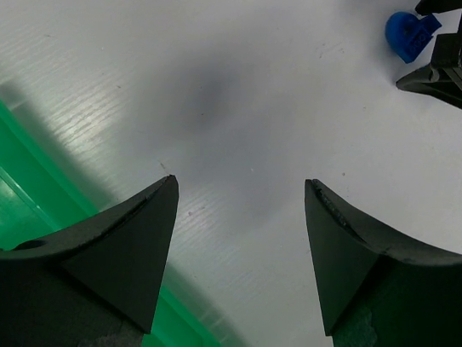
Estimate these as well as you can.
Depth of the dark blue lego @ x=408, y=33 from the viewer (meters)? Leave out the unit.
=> 0.301
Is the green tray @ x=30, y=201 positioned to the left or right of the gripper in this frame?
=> left
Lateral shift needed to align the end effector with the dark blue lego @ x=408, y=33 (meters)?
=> right 0.145
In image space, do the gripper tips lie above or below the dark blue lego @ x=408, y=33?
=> below
